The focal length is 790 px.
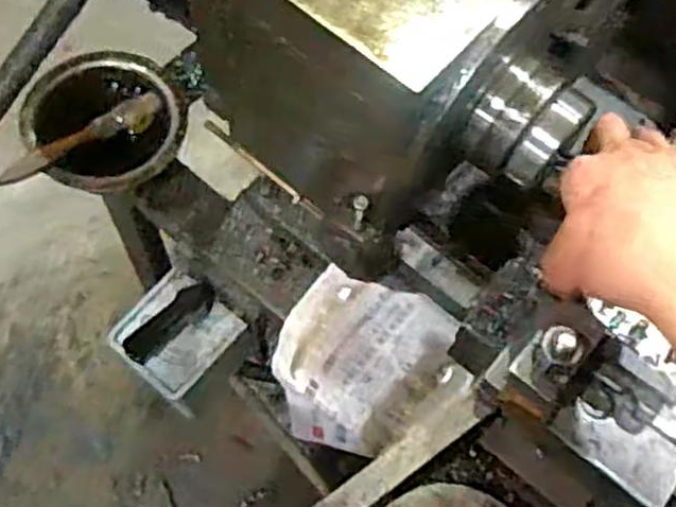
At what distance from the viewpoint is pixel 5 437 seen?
1329 millimetres

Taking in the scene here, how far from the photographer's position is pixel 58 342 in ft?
4.52

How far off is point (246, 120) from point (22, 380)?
971 millimetres

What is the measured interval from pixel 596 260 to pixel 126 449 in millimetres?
1108

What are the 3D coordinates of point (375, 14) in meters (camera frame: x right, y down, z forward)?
(0.019, -0.125, 0.411)

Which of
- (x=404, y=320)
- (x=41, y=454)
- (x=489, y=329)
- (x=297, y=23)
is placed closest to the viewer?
(x=297, y=23)

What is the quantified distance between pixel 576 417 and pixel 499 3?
228mm

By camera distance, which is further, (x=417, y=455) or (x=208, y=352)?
(x=208, y=352)

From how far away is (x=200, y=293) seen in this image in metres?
0.70

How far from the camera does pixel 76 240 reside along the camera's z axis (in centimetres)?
144.5

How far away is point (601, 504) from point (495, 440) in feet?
0.22

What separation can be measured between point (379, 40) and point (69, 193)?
114.4cm

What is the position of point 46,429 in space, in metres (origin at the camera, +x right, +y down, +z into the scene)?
(-0.490, 0.294, 1.333)

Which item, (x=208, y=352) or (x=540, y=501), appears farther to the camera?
(x=208, y=352)

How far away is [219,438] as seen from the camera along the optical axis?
1311 mm

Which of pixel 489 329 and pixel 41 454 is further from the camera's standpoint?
pixel 41 454

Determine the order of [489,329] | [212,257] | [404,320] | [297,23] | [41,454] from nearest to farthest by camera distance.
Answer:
[297,23], [489,329], [404,320], [212,257], [41,454]

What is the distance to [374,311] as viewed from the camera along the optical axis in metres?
0.64

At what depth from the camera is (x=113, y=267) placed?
145.7 centimetres

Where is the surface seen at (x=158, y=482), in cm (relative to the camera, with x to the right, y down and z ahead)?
(-29.1, 37.0, 129.1)

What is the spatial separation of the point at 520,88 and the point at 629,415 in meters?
0.19

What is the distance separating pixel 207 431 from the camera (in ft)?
4.31

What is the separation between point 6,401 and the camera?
1.35m
